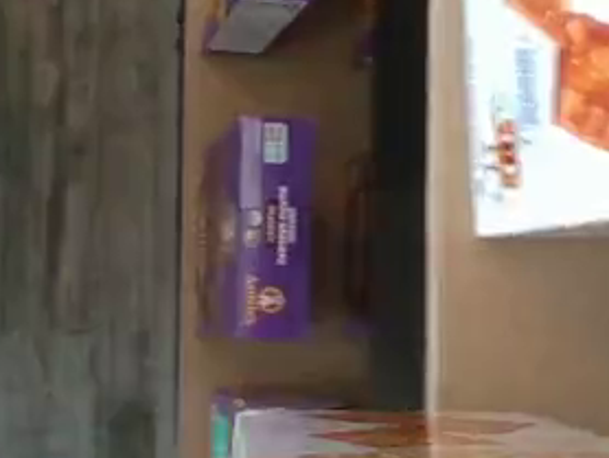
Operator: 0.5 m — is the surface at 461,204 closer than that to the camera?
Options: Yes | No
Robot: Yes
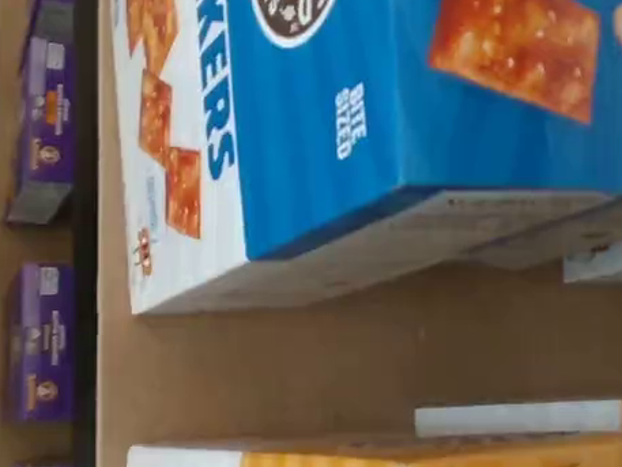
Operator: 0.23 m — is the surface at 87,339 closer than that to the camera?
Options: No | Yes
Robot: No
